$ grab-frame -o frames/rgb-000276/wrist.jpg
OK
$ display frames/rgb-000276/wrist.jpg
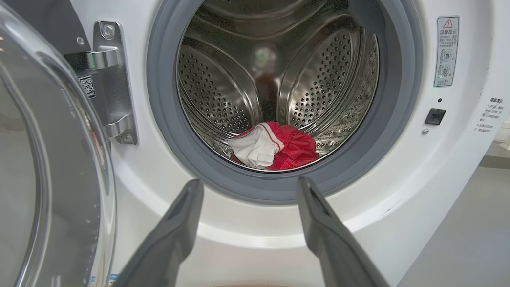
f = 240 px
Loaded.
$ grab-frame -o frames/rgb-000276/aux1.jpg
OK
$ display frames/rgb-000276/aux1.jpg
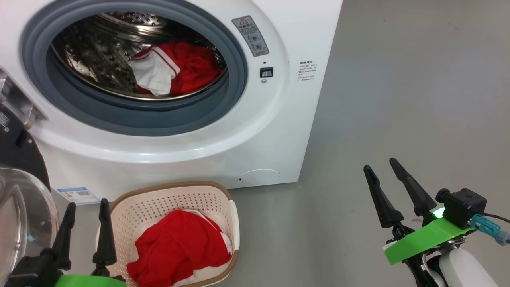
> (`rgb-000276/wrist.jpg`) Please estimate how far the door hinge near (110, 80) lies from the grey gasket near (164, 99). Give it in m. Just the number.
0.056
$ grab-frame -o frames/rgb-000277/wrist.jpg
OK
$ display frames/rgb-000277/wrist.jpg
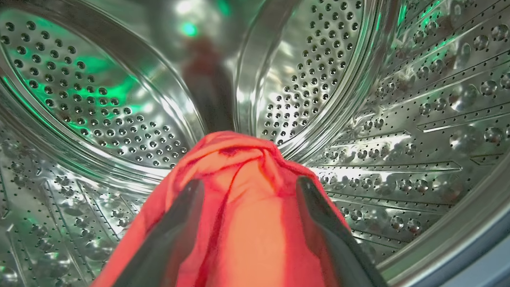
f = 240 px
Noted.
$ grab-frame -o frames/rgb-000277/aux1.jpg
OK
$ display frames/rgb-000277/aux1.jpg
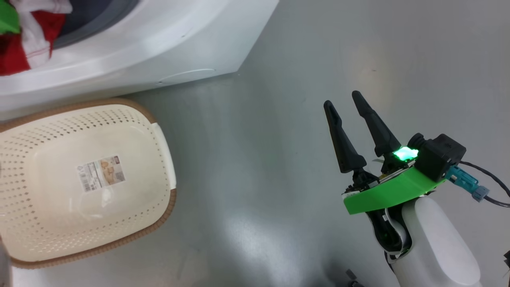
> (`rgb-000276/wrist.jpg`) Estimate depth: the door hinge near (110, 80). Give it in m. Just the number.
0.246
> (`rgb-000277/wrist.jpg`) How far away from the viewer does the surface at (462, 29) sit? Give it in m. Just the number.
0.202
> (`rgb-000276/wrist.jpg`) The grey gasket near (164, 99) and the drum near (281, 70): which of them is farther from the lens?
drum
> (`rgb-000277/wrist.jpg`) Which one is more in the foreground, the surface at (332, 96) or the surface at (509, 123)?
surface at (509, 123)
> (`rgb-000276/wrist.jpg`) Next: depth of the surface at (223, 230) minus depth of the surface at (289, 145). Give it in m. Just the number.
-0.073
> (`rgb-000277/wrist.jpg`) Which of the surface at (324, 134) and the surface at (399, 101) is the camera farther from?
surface at (324, 134)
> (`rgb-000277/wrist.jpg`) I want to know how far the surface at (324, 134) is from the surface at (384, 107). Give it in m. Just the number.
0.083
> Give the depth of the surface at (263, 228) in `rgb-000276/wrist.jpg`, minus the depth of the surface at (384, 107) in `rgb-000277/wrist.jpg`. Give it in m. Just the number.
0.096
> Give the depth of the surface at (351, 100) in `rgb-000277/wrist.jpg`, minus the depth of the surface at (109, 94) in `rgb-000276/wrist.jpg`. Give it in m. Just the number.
0.063
